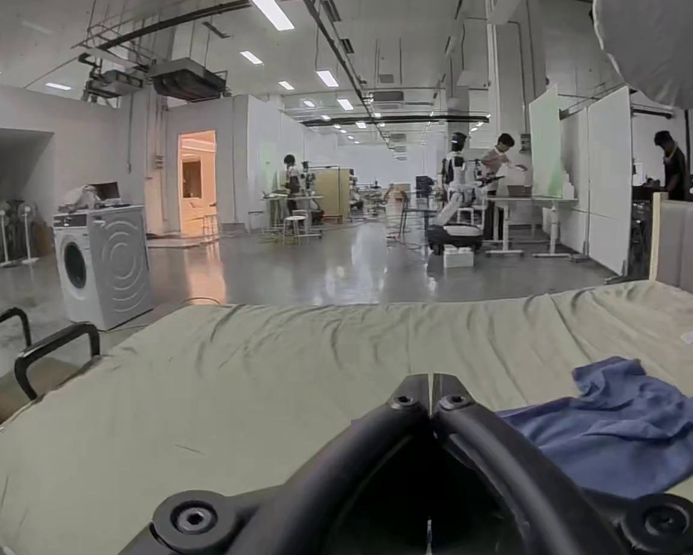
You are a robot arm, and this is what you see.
The spot at pixel [311, 258] vs the spot at pixel [230, 389], which is nearer the lens?
When the spot at pixel [311, 258] and the spot at pixel [230, 389] are compared by distance to the camera, the closer is the spot at pixel [230, 389].
What depth would a depth sensor at the camera report for the spot at pixel [236, 352]?
From where the picture was taken, the spot at pixel [236, 352] is about 0.91 m away.
How far is the spot at pixel [194, 368] from me, looking through this camera?
From the lens, the spot at pixel [194, 368] is about 0.83 m away.
The spot at pixel [444, 300] and the spot at pixel [490, 248]: which of them is farther from the lens?
Of the spot at pixel [444, 300] and the spot at pixel [490, 248], the one with the larger depth is the spot at pixel [490, 248].
